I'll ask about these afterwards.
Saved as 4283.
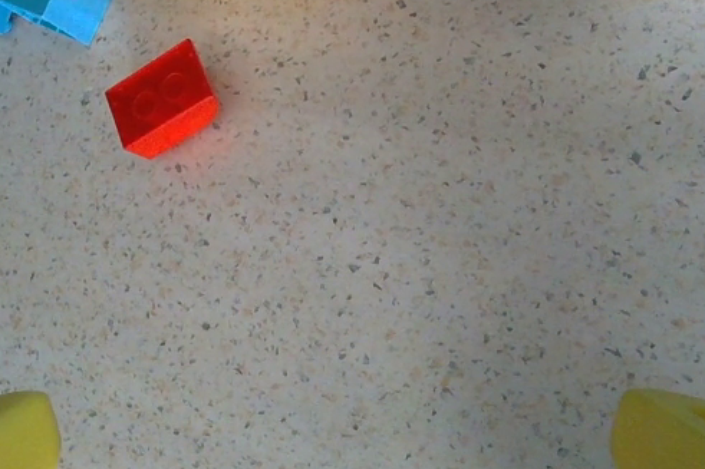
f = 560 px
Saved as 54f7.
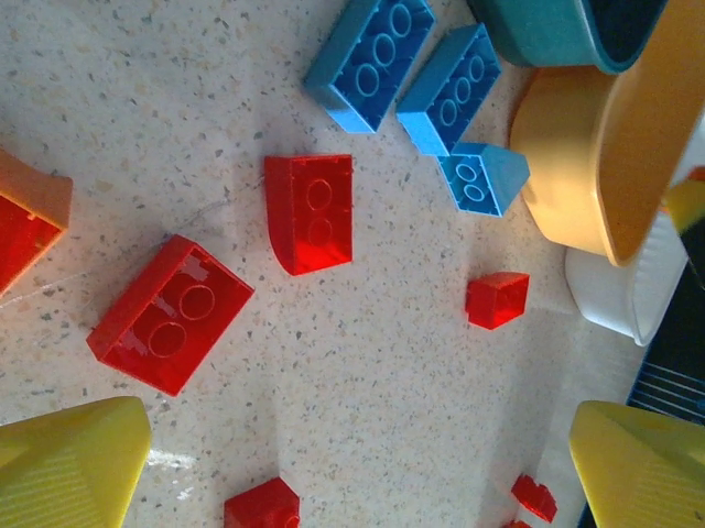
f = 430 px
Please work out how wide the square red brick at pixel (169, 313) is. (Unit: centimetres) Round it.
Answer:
5
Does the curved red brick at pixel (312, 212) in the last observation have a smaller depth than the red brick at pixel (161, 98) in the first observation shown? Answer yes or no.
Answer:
Yes.
